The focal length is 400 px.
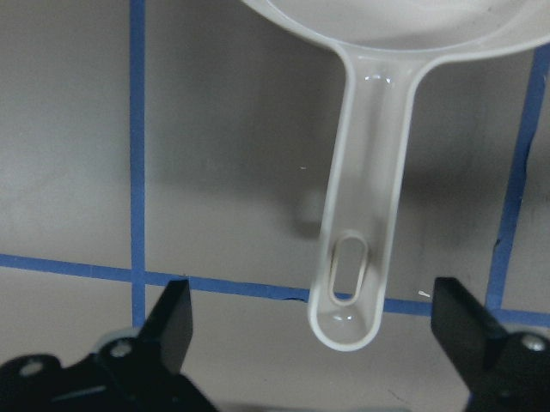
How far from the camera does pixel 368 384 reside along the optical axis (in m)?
0.261

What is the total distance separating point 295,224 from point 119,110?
5.41 inches

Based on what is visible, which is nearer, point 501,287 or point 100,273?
point 501,287

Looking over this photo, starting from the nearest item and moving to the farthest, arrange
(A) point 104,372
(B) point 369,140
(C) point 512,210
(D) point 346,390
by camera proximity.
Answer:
(A) point 104,372 < (B) point 369,140 < (C) point 512,210 < (D) point 346,390

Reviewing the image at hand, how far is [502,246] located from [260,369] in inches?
6.84

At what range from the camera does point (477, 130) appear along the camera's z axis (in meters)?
0.239

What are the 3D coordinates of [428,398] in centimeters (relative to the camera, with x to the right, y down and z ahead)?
(9.8, 12.6, 25.8)

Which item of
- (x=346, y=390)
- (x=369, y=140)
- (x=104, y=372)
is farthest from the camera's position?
(x=346, y=390)

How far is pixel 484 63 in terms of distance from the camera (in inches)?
9.25

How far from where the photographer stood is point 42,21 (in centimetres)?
26.0

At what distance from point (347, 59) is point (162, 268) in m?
0.177

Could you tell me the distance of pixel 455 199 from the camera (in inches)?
9.64

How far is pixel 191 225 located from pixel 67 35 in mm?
148

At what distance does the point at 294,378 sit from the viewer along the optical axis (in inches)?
10.44

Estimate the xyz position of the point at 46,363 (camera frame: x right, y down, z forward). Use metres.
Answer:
(-0.056, 0.038, 0.096)

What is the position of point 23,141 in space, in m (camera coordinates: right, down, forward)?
(-0.174, -0.044, 0.271)

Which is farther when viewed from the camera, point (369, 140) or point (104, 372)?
point (369, 140)

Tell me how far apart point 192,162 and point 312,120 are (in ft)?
0.270

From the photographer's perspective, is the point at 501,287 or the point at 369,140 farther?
the point at 501,287

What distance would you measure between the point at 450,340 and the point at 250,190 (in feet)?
0.520

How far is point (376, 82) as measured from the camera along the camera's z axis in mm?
211

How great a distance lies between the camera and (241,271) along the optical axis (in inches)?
10.38

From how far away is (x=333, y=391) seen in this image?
0.264 m
